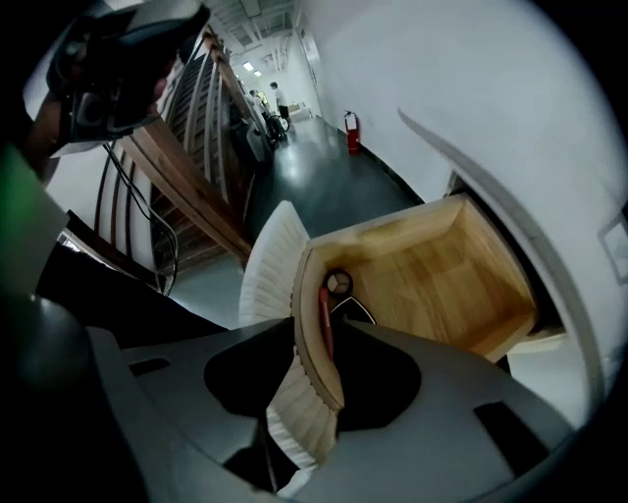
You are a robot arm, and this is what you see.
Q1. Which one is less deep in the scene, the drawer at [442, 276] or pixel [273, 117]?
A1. drawer at [442, 276]

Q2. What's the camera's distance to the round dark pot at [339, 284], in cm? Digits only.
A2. 26.7

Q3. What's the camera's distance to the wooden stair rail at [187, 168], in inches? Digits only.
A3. 19.9

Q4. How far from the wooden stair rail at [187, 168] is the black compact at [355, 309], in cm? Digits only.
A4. 85.0

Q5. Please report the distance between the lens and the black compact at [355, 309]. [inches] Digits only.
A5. 9.0

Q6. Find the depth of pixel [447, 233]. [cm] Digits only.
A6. 25.0

